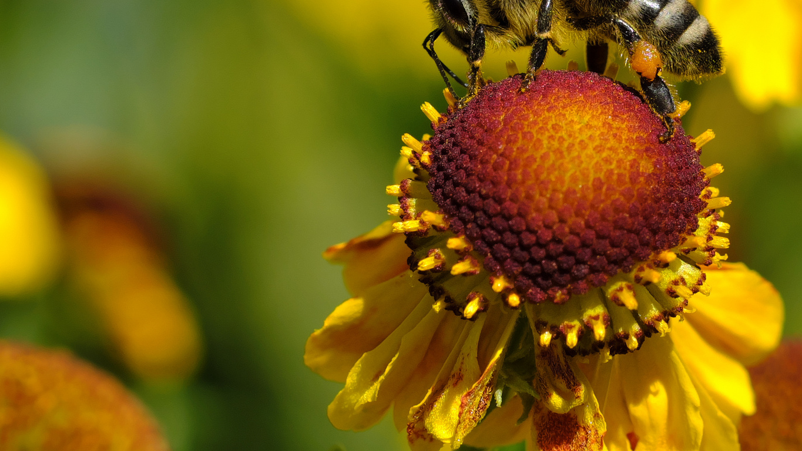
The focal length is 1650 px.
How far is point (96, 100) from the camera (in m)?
0.153
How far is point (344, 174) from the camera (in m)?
0.146
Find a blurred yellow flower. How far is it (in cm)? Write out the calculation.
Position in the image: (128, 281)
Opposite edges: (71, 178), (180, 378)
Size in the image = √((180 − 71)² + (378 − 178)²) = 228 px
Actual size ≈ 1.7 cm
Distance from the camera = focal length × actual size / size in the image = 1650 × 1.7 / 228 = 12.3 cm
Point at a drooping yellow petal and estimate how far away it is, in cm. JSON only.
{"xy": [773, 3], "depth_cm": 9.1}
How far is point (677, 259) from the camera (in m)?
0.068
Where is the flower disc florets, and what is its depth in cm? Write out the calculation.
Position in the image: (561, 211)
Opposite edges: (402, 154), (724, 256)
Size in the image = √((724 − 402)² + (256 − 154)²) = 338 px
Actual size ≈ 1.4 cm
Distance from the camera = focal length × actual size / size in the image = 1650 × 1.4 / 338 = 6.8 cm
